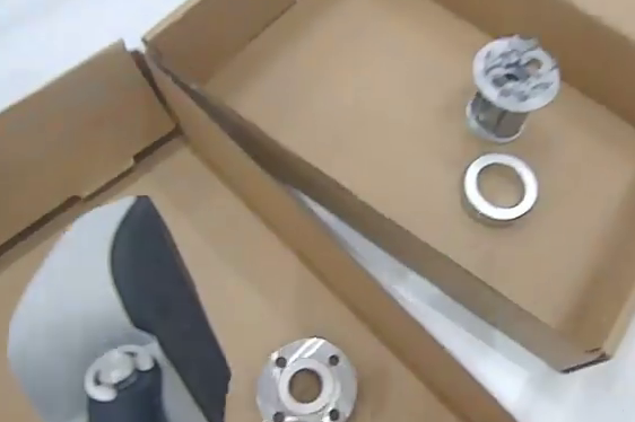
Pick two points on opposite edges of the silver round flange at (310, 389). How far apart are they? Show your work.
Actual size ≈ 5.8 cm
Edge pixels: (259, 413), (355, 369)
Size in pixels = √((355 − 259)² + (413 − 369)²) = 106 px
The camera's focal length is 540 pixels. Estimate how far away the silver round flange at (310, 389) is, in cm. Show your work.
Depth = focal length × actual size / size in pixels = 540 × 5.8 / 106 = 29.5 cm
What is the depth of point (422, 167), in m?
0.378
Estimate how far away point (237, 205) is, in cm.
34.4
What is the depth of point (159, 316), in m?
0.101
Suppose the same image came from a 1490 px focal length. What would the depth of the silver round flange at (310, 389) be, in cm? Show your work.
Depth = focal length × actual size / size in pixels = 1490 × 5.8 / 106 = 81.5 cm
